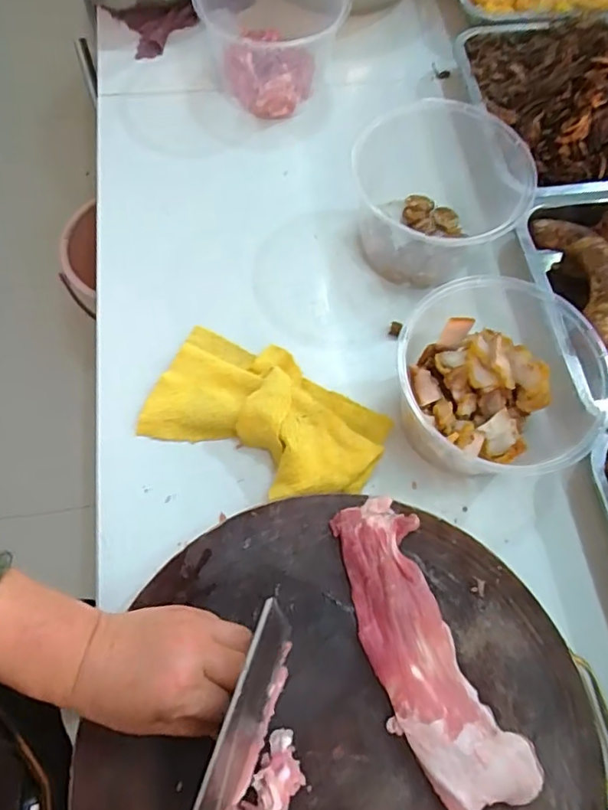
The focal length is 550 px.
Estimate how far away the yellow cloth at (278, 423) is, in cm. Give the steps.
Opposite edges: (163, 372), (371, 474)
Real size ≈ 20.7 cm
Size in the image = √((371 - 163)² + (474 - 372)²) = 232 px
Distance = focal length · real size / size in the image = 550 · 20.7 / 232 = 49.1 cm
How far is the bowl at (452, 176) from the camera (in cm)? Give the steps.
Opposite edges: (434, 98), (434, 287)
Real size ≈ 19.3 cm
Size in the image = 287 - 98 = 189 px
Distance = focal length · real size / size in the image = 550 · 19.3 / 189 = 56.2 cm
